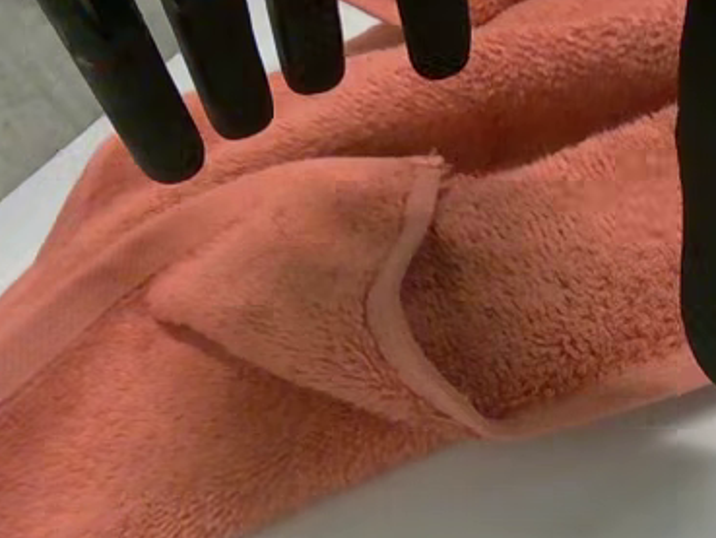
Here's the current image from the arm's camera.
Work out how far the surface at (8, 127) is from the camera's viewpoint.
Approximately 23.0 in.
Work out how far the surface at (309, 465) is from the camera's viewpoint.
Approximately 8.8 in.
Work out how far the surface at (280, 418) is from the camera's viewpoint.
Approximately 8.9 in.
